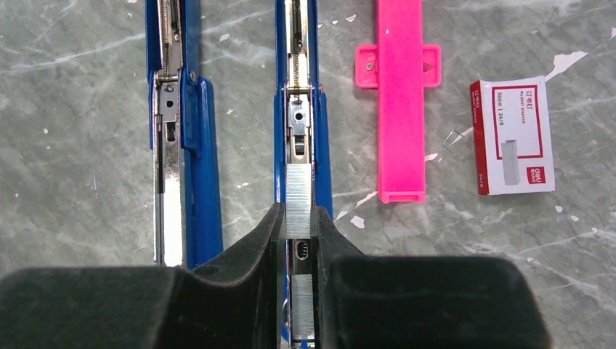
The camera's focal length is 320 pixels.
**Question:** What is the Euclidean distance between the spot at pixel column 491, row 28 and the spot at pixel column 495, row 152 (millimeters)? Format: JSON
**Answer:** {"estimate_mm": 81}

**Question:** What is the Euclidean distance between the spot at pixel column 59, row 115 and the spot at pixel column 403, row 217 (millimeters)? Format: JSON
**Answer:** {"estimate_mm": 229}

**Question:** What is the Euclidean distance between the spot at pixel column 431, row 328 and the spot at pixel column 233, row 102 (millimeters)? Format: JSON
**Answer:** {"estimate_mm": 190}

**Question:** Which one is deeper in the image, the spot at pixel column 491, row 28 or the spot at pixel column 431, row 328? Format: JSON
**Answer:** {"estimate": "spot at pixel column 491, row 28"}

**Question:** What depth does the camera see the spot at pixel column 495, row 152 at (millimeters)? Format: JSON
**Answer:** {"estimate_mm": 181}

**Question:** Let me know the depth of the spot at pixel column 233, row 102. [millimeters] Format: JSON
**Answer:** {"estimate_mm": 199}

**Question:** Tell me the distance from the viewpoint to the spot at pixel column 550, row 136. [millimeters] Format: JSON
**Answer:** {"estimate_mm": 181}

